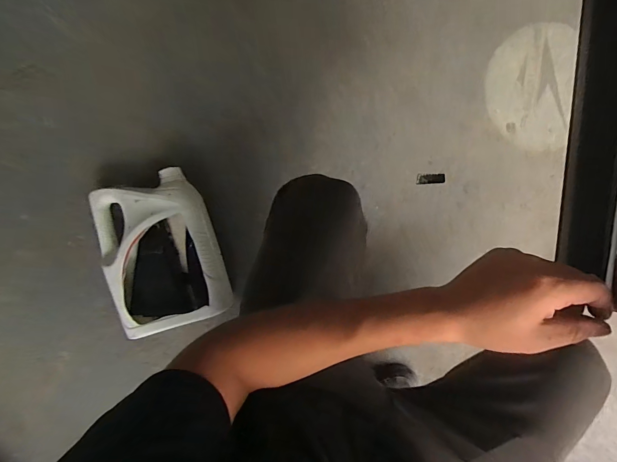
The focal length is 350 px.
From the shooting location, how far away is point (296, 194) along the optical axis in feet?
1.639

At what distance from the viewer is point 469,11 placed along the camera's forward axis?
0.719 meters

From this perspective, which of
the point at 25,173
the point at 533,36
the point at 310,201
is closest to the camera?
the point at 310,201

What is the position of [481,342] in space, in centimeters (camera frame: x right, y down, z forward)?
(13.8, 8.9, 26.9)

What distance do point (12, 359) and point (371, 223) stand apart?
2.874 ft

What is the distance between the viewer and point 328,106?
731 millimetres

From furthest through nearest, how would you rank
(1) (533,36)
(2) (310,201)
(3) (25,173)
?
(1) (533,36) → (3) (25,173) → (2) (310,201)

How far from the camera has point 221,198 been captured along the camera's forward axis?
83.5cm

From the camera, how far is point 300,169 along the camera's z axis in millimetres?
732

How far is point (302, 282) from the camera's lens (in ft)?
1.530

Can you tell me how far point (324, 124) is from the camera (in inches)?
28.86

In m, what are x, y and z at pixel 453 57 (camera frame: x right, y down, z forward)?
(0.309, -0.368, 0.723)

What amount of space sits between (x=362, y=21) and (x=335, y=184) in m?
0.440

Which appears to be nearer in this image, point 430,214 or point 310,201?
point 310,201

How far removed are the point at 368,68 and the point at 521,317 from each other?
0.625 meters

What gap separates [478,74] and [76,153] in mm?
874

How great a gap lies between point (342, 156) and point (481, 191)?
1.037 ft

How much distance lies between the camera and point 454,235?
75.5 centimetres

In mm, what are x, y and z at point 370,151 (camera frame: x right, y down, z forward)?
(135, -171, 741)

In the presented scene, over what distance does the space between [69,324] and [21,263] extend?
6.80 inches

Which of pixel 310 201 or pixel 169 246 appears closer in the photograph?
pixel 310 201

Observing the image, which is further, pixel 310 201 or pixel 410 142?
pixel 410 142

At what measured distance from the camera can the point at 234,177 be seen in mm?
834
